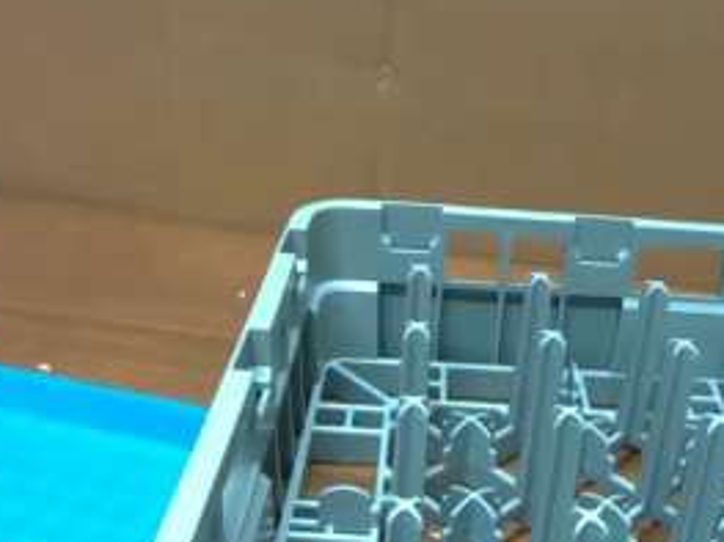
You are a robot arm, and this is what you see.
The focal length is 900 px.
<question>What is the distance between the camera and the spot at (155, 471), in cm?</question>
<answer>around 40.7 cm</answer>
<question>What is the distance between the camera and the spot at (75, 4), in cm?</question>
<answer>around 64.1 cm</answer>
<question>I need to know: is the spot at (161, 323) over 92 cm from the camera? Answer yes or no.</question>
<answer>no</answer>
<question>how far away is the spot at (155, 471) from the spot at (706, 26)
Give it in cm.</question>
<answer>around 40.5 cm</answer>
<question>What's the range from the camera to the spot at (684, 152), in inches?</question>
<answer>around 22.2 in</answer>
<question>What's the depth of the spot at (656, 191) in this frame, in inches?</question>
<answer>around 22.8 in</answer>
